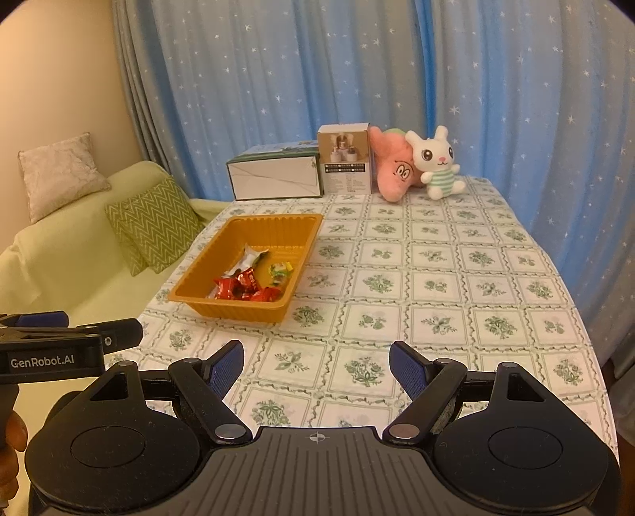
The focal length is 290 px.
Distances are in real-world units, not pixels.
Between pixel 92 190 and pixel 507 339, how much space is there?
5.283 feet

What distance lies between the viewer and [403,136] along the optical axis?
712mm

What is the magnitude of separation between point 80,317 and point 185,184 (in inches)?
36.03

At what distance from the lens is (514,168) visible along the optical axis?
78.3 cm

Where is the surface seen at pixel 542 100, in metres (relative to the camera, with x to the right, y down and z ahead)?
(0.696, -0.538, 0.590)

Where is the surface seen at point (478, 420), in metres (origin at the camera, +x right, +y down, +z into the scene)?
(0.038, 0.034, 0.056)

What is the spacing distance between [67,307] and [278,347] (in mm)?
1268

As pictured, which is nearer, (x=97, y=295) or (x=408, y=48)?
(x=408, y=48)

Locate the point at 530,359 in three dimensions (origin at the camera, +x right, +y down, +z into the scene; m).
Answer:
(0.298, 0.118, 0.324)

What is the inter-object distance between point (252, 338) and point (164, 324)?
18.3cm

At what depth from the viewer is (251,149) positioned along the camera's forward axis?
0.894 meters

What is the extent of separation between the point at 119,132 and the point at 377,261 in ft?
5.542

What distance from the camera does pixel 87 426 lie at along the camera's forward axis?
0.153 feet

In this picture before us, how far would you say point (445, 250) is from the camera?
54.4cm

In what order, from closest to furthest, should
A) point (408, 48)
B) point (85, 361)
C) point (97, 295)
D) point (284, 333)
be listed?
point (85, 361) < point (284, 333) < point (408, 48) < point (97, 295)

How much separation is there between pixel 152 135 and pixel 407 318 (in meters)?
1.645

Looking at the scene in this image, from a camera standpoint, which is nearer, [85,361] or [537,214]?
[85,361]

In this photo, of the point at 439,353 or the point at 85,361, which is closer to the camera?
the point at 85,361

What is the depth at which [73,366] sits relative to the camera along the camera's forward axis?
9.6cm

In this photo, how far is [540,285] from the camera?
1.395 feet

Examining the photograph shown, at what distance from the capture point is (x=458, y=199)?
708mm

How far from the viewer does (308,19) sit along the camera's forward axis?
0.776 metres

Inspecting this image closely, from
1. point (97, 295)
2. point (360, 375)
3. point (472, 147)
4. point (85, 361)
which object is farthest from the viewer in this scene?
point (97, 295)
